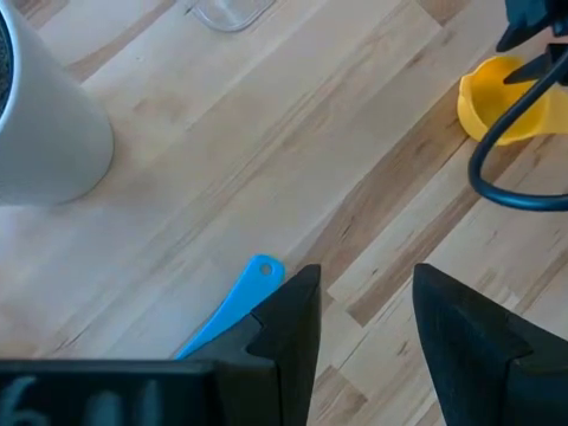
Horizontally in the photo, is the path from the white plant pot at [39, 163] to the yellow cup at [489, 96] to the right or to the left?
right
Answer farther or closer: relative to the camera, which way must the white plant pot at [39, 163] move to reach the yellow cup at [489, 96]?
farther
In the camera frame, which vertical direction should the end effector take to reach the yellow cup at [489, 96]: down or up?
up
To reach the white plant pot at [39, 163], which vertical direction in the picture must the yellow cup at [489, 96] travel?
down
